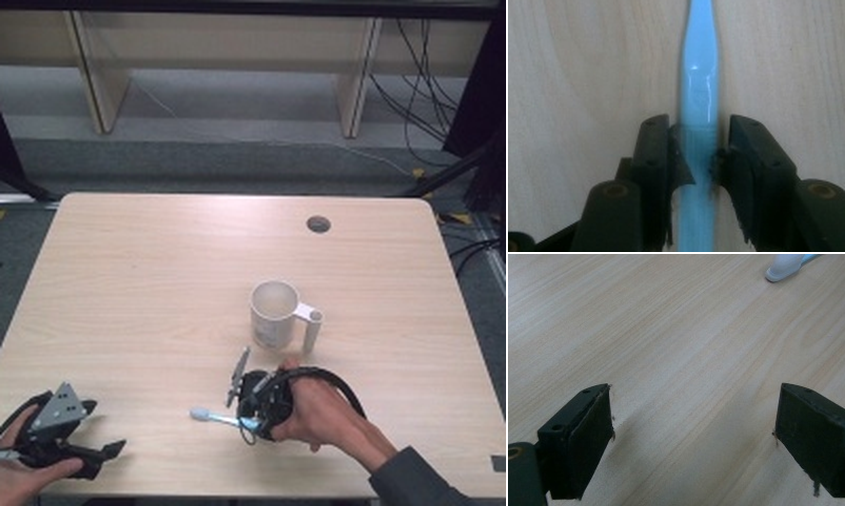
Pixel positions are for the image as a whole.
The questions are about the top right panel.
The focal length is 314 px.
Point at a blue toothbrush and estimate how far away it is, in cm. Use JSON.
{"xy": [697, 91], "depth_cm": 11.0}
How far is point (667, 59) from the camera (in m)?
0.11
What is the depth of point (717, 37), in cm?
10.8
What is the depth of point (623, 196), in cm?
6.6
